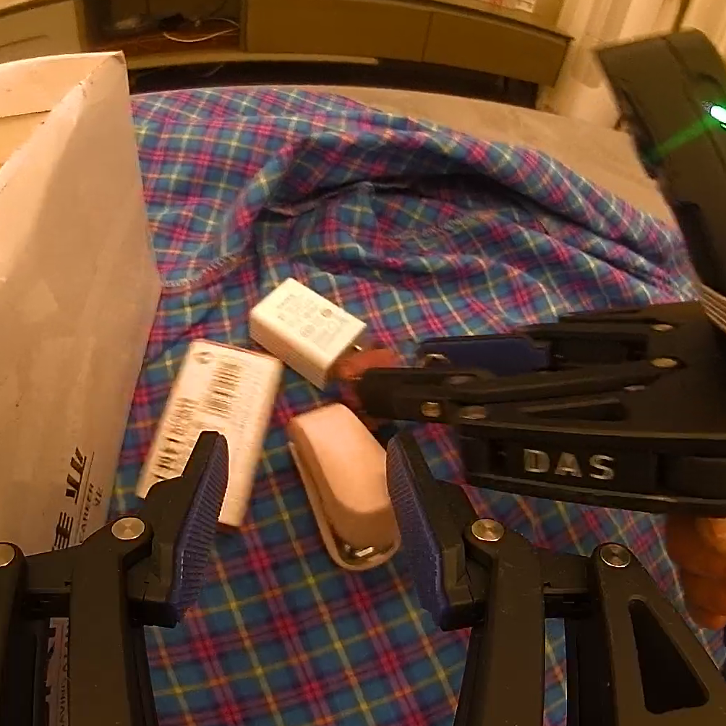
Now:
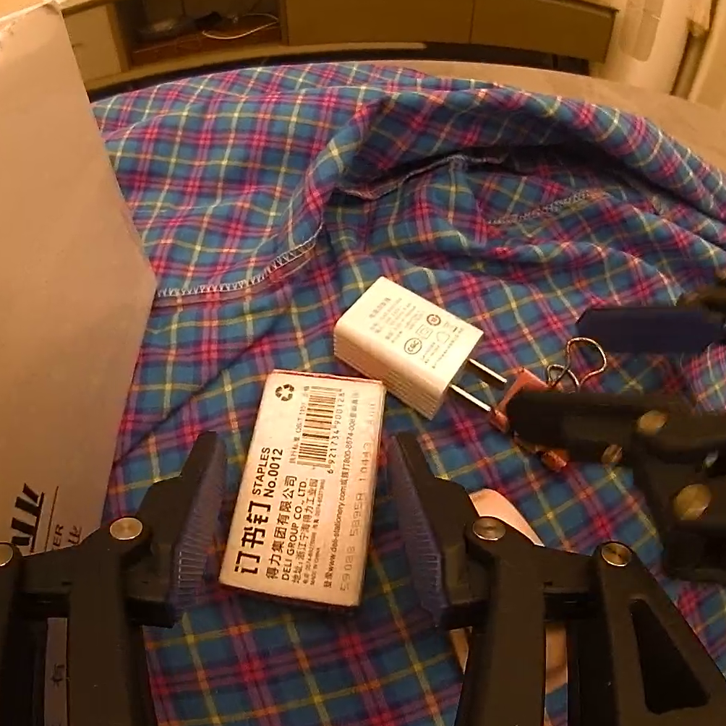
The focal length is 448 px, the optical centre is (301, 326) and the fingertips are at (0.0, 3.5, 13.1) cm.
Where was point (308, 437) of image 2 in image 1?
[217, 394]
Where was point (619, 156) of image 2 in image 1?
[510, 185]
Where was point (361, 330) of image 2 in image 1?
[270, 318]
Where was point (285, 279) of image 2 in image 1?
[217, 279]
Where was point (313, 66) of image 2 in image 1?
[257, 90]
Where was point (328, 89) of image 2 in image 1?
[266, 117]
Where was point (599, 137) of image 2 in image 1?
[490, 170]
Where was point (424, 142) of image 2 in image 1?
[337, 172]
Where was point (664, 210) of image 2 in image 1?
[553, 230]
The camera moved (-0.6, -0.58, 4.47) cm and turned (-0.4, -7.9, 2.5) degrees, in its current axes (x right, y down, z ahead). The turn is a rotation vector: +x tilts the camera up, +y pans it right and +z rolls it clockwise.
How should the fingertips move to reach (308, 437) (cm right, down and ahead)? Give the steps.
Same point in image 1: (217, 394)
Lens distortion: small
Without the rotation = (217, 394) rotated by (0.4, 7.9, -2.5) degrees = (283, 392)
Shift in y = 392 − 437 = -45 px
Pixels from centre = 392 − 326 = 66 px
Depth = (focal length × move down − pixels from centre × move ahead) ÷ shift = (448 × (-0.58) − 66 × 4.47) ÷ (-45) = (-259.84 − 295.02) ÷ (-45) = -554.86 ÷ (-45) = 12.3 cm
Right of the camera = (x − centre x) × depth ÷ focal length = (308 − 301) × 12.3 ÷ 448 = 0.2 cm
Down from the camera = (y − centre y) × depth ÷ focal length = (437 − 326) × 12.3 ÷ 448 = 3.0 cm
Offset = (right, down, depth) − fingertips = (0.2, 3.0, 12.3) − (0.0, 3.5, 13.1) = (0.2, -0.5, -0.8) cm
Between the fingers? yes
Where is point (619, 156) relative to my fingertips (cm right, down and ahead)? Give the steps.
Same point in image 1: (510, 185)
Lens distortion: too large to triangulate
Depth ≈ 16.3 cm
Right of the camera ≈ 15.3 cm
Down from the camera ≈ -8.1 cm
Offset = (right, down, depth) − fingertips = (15.3, -8.1, 16.3) − (0.0, 3.5, 13.1) = (15.3, -11.6, 3.2) cm
Between the fingers? no
